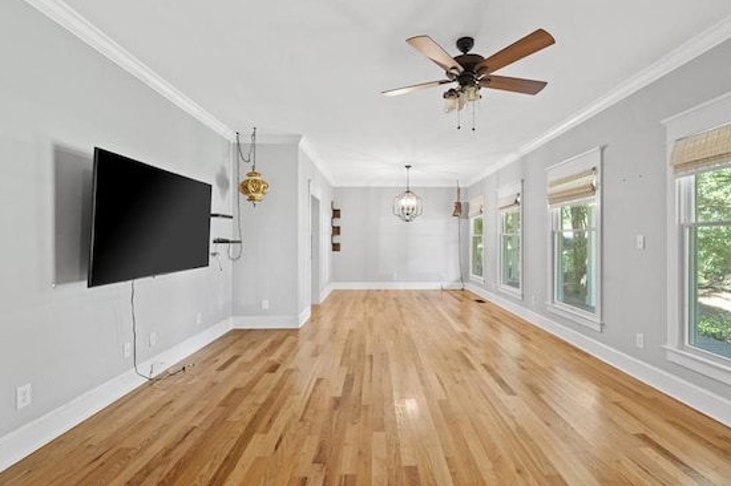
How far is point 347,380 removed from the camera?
129 inches

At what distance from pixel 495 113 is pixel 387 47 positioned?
193 centimetres

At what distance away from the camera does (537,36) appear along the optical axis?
1967mm

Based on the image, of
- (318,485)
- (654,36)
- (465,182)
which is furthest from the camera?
(465,182)

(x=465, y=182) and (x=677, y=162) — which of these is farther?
(x=465, y=182)

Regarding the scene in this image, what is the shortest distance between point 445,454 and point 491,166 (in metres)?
5.89

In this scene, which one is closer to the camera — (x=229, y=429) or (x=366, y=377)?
(x=229, y=429)

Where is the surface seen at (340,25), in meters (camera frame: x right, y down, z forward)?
(-0.16, -1.43, 2.41)

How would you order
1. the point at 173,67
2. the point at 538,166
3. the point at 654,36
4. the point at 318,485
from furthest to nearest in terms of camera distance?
the point at 538,166, the point at 173,67, the point at 654,36, the point at 318,485

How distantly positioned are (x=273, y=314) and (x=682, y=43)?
505 cm

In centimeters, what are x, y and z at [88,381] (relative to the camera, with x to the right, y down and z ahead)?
(-190, 95, 269)

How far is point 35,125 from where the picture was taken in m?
2.24

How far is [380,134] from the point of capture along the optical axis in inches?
194

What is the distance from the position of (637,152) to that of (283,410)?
145 inches

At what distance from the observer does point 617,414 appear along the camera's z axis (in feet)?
8.34

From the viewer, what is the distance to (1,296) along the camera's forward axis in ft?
6.77

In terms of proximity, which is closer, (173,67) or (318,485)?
(318,485)

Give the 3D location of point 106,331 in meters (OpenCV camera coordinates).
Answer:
(-1.89, 0.65, 2.85)

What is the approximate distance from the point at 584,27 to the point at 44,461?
4189mm

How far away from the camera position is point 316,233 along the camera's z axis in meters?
7.16

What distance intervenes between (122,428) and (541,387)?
3.09 meters

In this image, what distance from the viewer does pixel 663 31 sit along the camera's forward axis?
7.86ft

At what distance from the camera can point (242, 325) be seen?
5.18 m
